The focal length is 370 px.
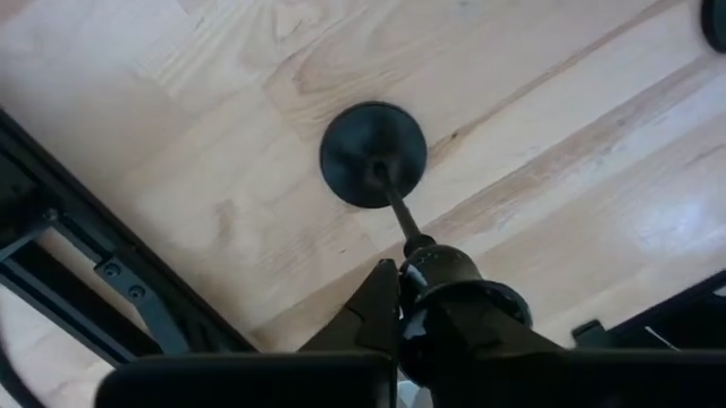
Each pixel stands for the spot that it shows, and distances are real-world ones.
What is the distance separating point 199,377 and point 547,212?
10.72 inches

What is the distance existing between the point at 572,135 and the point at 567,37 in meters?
0.061

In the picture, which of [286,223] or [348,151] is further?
[286,223]

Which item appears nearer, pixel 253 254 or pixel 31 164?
pixel 31 164

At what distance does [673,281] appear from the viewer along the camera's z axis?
0.299 m

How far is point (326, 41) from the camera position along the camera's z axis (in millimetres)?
208

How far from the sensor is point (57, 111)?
0.695ft

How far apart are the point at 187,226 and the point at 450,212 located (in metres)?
0.180

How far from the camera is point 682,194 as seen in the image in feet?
0.875

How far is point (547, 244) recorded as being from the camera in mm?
275

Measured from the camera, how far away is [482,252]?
274 millimetres

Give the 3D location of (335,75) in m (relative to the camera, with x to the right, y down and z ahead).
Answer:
(-0.018, -0.078, 0.216)

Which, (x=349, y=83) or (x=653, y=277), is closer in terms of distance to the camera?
(x=349, y=83)

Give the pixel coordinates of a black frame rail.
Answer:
[102, 283]

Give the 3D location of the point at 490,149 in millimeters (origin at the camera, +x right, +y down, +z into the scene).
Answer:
(82, -39, 242)

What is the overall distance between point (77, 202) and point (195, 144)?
0.075m

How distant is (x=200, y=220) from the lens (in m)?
0.246

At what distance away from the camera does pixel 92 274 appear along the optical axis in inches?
10.12
